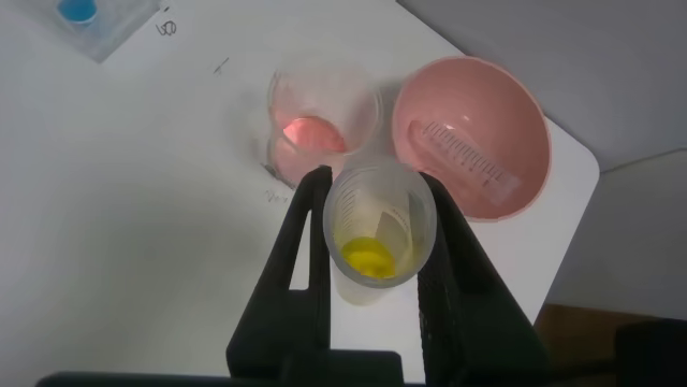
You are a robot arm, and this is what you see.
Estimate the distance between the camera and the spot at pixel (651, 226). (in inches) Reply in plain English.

The z-distance from the camera to the spot at pixel (651, 226) is 17.9 in.

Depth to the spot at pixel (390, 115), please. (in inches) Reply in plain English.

Looking through the camera, the spot at pixel (390, 115) is about 14.4 in away.

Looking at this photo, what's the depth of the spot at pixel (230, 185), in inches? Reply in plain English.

From where the picture was taken, the spot at pixel (230, 185) is about 12.5 in away.

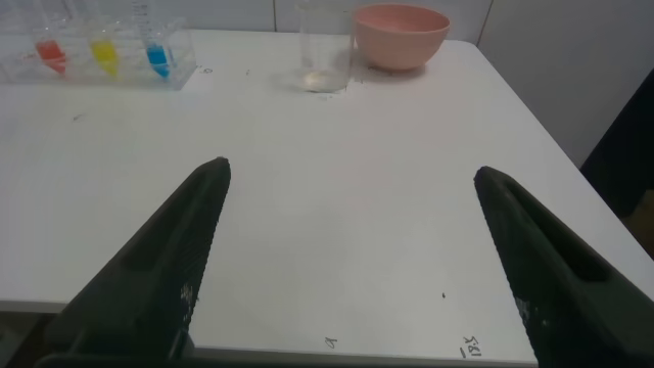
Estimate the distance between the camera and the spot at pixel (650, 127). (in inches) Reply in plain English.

The z-distance from the camera to the spot at pixel (650, 127) is 30.0 in.

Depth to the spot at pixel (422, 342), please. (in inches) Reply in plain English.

Looking through the camera, the spot at pixel (422, 342) is about 8.5 in away.

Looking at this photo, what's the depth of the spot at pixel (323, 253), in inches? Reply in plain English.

From where the picture was taken, the spot at pixel (323, 253) is about 10.5 in away.

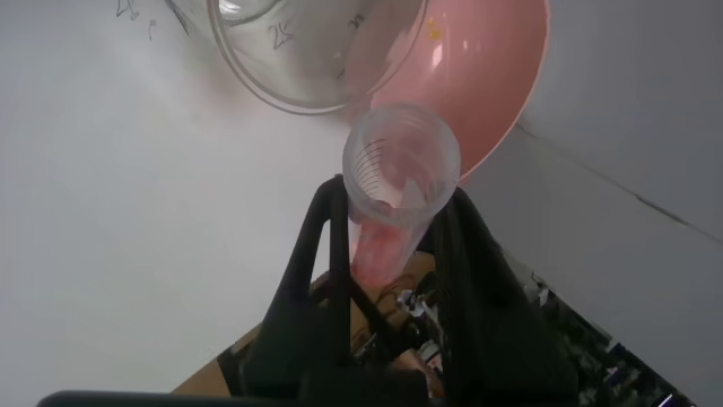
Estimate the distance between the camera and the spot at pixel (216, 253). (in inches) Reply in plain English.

The z-distance from the camera to the spot at pixel (216, 253) is 11.5 in.

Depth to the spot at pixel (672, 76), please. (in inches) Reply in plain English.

Looking through the camera, the spot at pixel (672, 76) is about 10.0 in away.

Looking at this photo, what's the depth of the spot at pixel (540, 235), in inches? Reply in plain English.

From where the picture was taken, the spot at pixel (540, 235) is about 22.1 in away.

